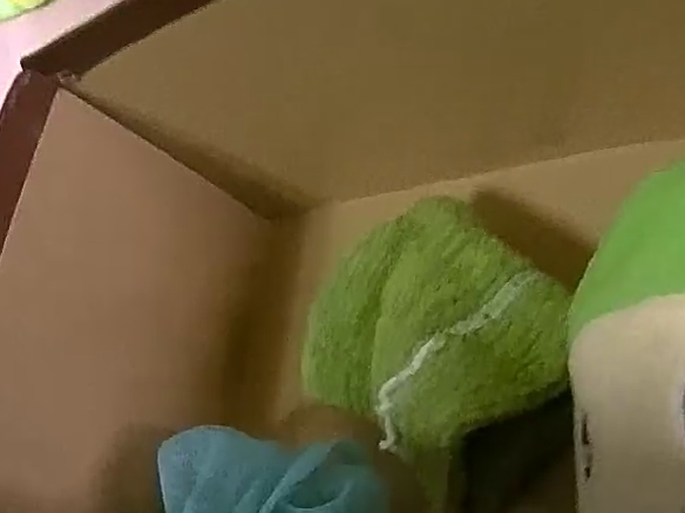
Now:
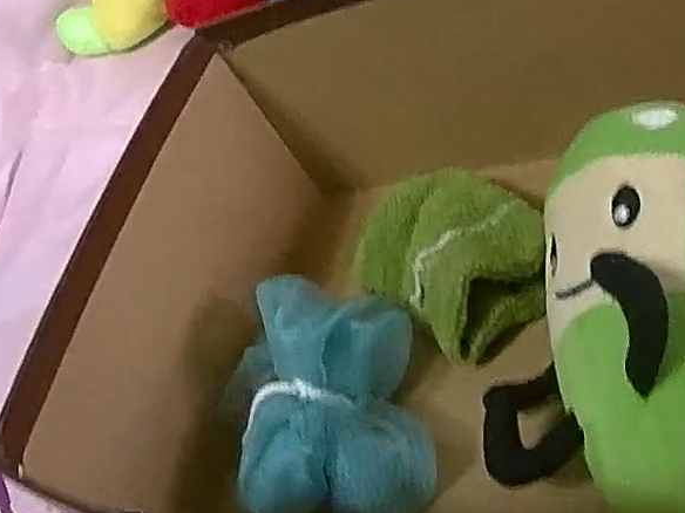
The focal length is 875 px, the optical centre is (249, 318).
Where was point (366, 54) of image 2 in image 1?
[268, 57]
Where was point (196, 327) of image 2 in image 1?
[106, 483]
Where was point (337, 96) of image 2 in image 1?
[245, 112]
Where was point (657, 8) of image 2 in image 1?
out of view
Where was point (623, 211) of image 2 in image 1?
out of view
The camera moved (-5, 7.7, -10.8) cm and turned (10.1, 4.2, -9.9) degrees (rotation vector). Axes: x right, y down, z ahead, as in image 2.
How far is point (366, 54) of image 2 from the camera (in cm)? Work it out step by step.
In image 1: (268, 57)
Lens distortion: too large to triangulate
Depth by eye ≈ 33.3 cm
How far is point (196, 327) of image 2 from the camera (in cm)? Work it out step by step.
In image 1: (106, 483)
Lens distortion: small
Without the rotation = (106, 483) rotated by (-10.1, -4.2, 9.9) degrees = (-11, 618)
Parallax in y = 618 - 327 = 291 px
Pixels from centre = 618 - 318 = 300 px
Depth = (focal length × move down - pixels from centre × move ahead) / parallax = (875 × 7.7 - 300 × (-10.8)) / 291 = (6737.5 - (-3240)) / 291 = 9977.5 / 291 = 34.3 cm
